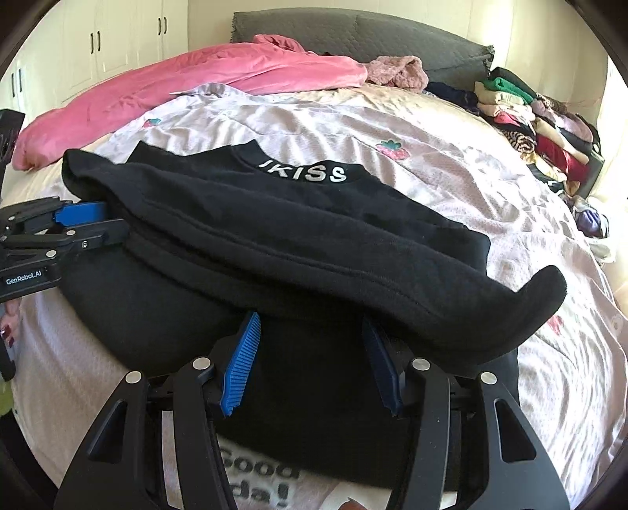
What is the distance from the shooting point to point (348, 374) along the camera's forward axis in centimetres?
10.7

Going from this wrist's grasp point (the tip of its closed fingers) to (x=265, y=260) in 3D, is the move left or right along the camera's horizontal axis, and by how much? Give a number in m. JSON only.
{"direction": "left", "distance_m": 0.025}

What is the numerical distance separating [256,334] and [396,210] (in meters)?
0.164

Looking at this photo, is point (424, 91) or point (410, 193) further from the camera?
point (424, 91)

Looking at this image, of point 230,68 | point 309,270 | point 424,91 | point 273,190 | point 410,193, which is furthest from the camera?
point 424,91

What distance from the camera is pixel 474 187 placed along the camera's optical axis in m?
0.263

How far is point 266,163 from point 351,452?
26.7 cm

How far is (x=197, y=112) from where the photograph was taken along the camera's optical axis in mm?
402

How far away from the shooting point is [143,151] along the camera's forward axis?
0.211 m

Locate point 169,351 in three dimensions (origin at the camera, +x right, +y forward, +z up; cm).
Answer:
(-7.8, 10.8, -5.2)

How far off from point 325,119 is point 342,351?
39.0cm

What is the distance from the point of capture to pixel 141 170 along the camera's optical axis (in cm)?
16.3

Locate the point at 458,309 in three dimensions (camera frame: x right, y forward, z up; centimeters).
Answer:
(6.9, 9.7, -2.4)

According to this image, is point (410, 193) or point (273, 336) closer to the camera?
point (273, 336)

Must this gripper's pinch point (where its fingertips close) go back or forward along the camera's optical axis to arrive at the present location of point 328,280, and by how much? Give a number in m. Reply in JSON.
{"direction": "back", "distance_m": 0.022}

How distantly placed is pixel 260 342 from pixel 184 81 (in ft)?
2.791

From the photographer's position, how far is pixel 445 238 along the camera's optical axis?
180mm

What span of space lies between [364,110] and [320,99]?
247mm

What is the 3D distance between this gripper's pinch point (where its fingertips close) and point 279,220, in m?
0.061

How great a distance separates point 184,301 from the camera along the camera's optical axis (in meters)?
0.124

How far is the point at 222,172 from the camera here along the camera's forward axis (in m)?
0.235

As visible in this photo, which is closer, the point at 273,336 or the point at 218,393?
the point at 218,393

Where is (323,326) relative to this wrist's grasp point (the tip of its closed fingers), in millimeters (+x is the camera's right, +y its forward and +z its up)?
(4, -11, 2)

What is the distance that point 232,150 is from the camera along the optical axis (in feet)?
0.828

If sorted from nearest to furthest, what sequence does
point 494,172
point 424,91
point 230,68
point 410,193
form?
point 410,193 → point 494,172 → point 230,68 → point 424,91

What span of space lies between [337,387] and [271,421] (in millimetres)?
36

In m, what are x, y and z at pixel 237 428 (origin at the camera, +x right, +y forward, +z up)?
(-0.036, 0.091, -0.083)
